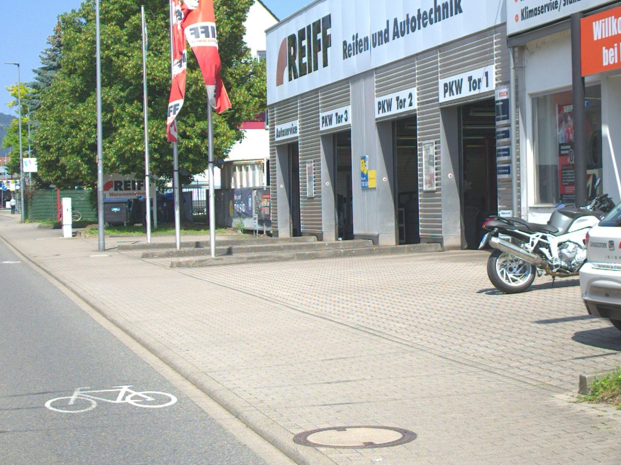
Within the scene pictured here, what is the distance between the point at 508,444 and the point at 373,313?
7863 mm

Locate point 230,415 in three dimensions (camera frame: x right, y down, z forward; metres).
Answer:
(-0.57, 1.29, 9.56)

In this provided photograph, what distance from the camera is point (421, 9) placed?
1180 inches

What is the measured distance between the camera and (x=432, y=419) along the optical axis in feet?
28.8

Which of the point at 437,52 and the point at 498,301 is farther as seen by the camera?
the point at 437,52

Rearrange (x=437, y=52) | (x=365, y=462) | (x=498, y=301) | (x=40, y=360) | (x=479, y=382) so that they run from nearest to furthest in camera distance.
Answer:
(x=365, y=462)
(x=479, y=382)
(x=40, y=360)
(x=498, y=301)
(x=437, y=52)

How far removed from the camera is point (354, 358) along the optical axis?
12.0m

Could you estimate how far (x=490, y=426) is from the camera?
8.44 metres

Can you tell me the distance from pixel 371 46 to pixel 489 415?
998 inches

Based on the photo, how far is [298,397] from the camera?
9.92 m

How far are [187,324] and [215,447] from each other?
7.38m

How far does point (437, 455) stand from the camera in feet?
25.2

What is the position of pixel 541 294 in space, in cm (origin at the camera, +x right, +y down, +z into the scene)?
(283, 76, 1658)

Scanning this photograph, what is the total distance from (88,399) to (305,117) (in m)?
30.8

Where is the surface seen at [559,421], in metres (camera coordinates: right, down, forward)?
(1.57, 1.19, 8.53)

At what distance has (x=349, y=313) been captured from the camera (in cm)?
1608

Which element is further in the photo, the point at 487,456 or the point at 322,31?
the point at 322,31

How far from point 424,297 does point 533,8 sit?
814 cm

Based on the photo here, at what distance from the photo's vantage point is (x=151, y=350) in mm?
13505

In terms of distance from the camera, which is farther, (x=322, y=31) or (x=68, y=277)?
(x=322, y=31)

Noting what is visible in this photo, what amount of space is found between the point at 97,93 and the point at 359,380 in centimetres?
4146

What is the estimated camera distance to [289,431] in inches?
334

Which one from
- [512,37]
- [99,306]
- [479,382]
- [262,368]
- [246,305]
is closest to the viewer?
[479,382]
